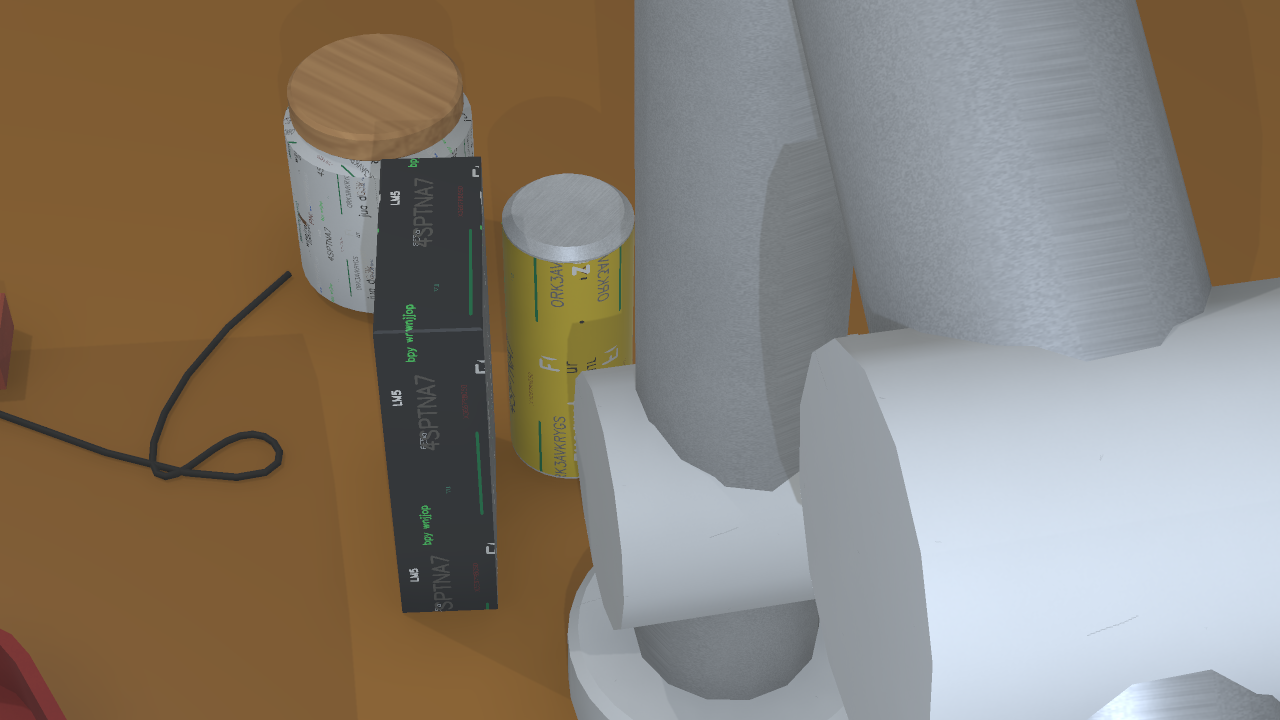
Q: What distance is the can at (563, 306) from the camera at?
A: The camera sees the can at (563, 306) at a depth of 81.9 centimetres.
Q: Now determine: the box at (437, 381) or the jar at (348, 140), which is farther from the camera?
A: Between the box at (437, 381) and the jar at (348, 140), the one lying at greater depth is the jar.
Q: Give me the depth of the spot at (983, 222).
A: From the viewpoint of this photo, the spot at (983, 222) is 40.9 centimetres away.
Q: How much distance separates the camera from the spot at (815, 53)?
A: In camera coordinates, the spot at (815, 53) has a depth of 44.2 centimetres.
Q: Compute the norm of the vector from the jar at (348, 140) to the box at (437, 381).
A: The box at (437, 381) lies at a distance from the jar at (348, 140) of about 18.6 centimetres.
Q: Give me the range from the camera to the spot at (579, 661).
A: The spot at (579, 661) has a depth from the camera of 78.5 centimetres.
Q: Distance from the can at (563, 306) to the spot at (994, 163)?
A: The spot at (994, 163) and the can at (563, 306) are 42.2 centimetres apart.
